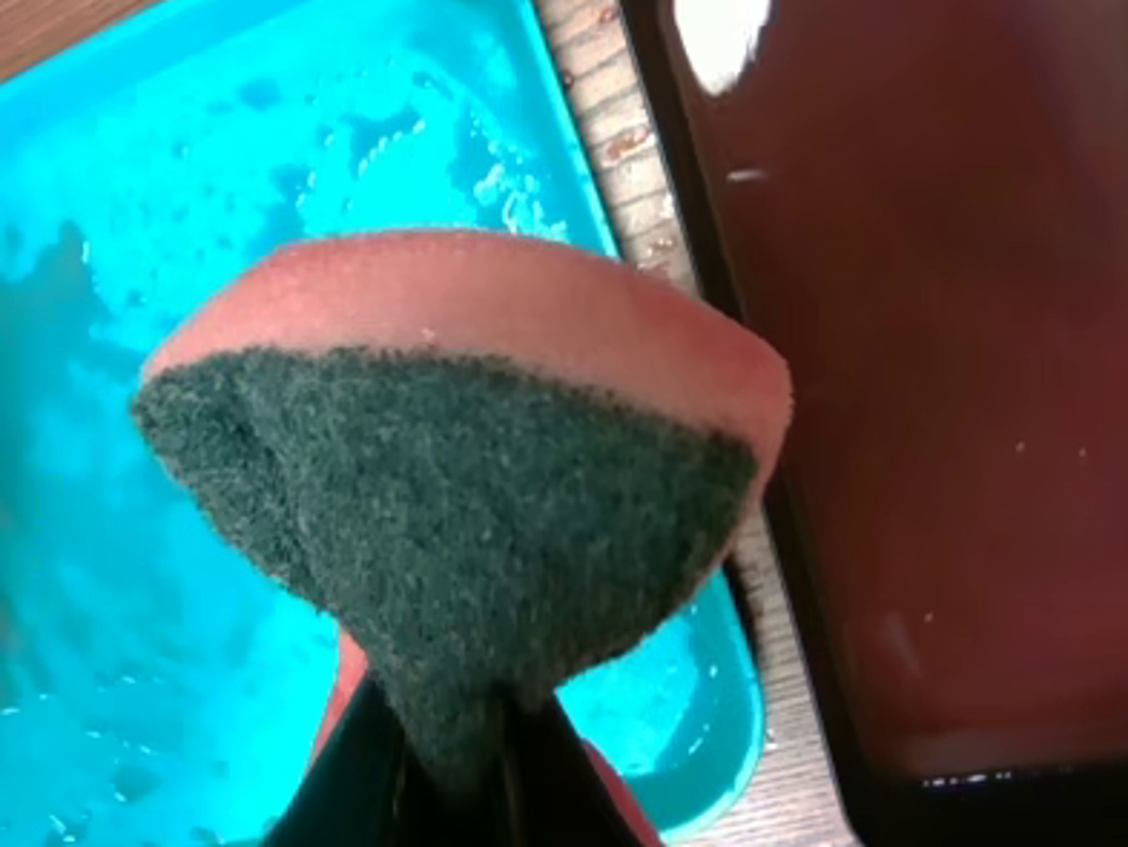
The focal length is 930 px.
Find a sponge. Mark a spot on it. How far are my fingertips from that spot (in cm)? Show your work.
Where the fingertips would meet: pixel (448, 696), depth ≈ 9.5 cm
Sponge: pixel (454, 417), depth ≈ 7.1 cm
Forward = object depth - fingertip depth = 7.1 - 9.5 = -2.4 cm
Right of the fingertips ≈ 0.1 cm
Down from the fingertips ≈ -3.0 cm
Total distance = √(forward² + right² + down²) = √((-2.4)² + 0.1² + (-3.0)²) = 3.8 cm
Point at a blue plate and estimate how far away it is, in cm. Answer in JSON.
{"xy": [35, 679], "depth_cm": 36.8}
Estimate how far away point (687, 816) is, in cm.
28.6
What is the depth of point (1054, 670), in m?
0.262
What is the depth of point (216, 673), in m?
0.343
